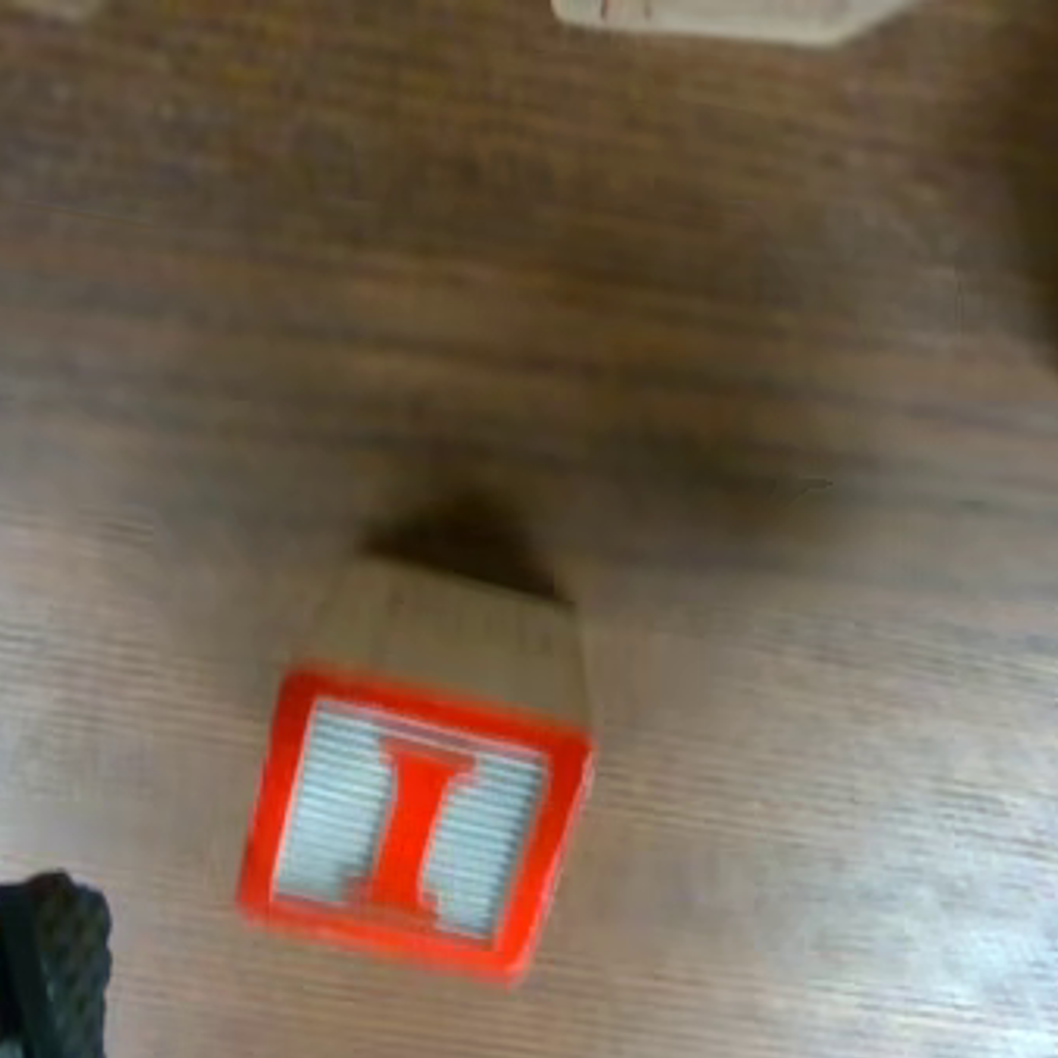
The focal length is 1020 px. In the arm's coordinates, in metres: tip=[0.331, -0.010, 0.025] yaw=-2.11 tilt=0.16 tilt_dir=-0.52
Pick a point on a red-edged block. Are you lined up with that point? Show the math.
Red-edged block: at (424, 784)
Spot straight below the gripper: (545, 892)
Gap right in the picture ≈ -0.012 m
Gap up in the picture ≈ 0.012 m
Picture right, in the arm's axes = (cos(yaw), sin(yaw)) = (cos(-2.11), sin(-2.11)) = (-0.513, -0.858)
Picture up, in the arm's axes = (-sin(yaw), cos(yaw)) = (0.858, -0.513)
Move = gap right · picture right + gap up · picture up = -0.012 · (-0.513, -0.858) + 0.012 · (0.858, -0.513) = (0.016, 0.004) m
New position = tip + move = (0.331, -0.010) + (0.016, 0.004) = (0.347, -0.006) m
Length of the move = √(0.016² + 0.004²) = 0.016 m
Lined up (within 0.02 m)? 0.016 < 0.02, so yes
